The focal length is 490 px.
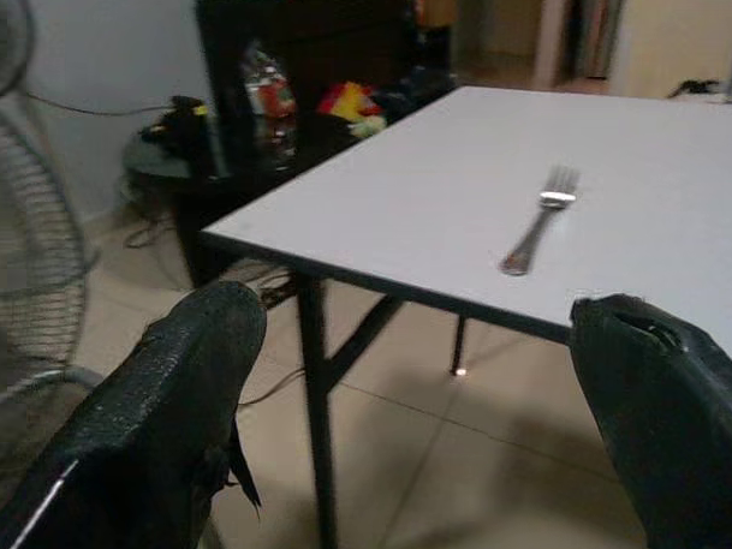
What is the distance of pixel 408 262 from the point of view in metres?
0.42

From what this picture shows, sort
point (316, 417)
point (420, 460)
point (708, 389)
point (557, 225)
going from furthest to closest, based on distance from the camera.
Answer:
1. point (420, 460)
2. point (316, 417)
3. point (557, 225)
4. point (708, 389)

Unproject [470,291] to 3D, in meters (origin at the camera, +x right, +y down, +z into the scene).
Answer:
(0.082, 0.014, 0.383)

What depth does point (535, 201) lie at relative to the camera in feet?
1.61

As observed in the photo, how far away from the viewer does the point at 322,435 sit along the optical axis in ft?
2.16

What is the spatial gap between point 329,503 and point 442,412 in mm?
387

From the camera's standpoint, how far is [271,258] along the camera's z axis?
1.531ft

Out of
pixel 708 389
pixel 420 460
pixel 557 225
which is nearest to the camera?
pixel 708 389

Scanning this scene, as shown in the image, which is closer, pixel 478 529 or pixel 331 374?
pixel 331 374

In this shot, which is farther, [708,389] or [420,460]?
[420,460]

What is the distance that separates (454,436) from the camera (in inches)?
39.07

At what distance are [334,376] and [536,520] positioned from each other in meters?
0.51

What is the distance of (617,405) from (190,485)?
0.07 meters

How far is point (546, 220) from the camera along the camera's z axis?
1.509 ft

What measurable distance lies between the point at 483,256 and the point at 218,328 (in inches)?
14.28

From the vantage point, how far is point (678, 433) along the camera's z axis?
68 millimetres

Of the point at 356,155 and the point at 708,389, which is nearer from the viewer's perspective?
the point at 708,389

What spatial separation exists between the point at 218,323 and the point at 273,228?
42.4 cm

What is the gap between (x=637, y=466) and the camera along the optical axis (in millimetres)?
78

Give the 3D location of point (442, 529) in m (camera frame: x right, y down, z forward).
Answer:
(0.133, 0.443, 0.848)

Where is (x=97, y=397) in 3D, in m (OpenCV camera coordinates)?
(-0.034, 0.016, 0.064)

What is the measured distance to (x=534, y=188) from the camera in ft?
1.69
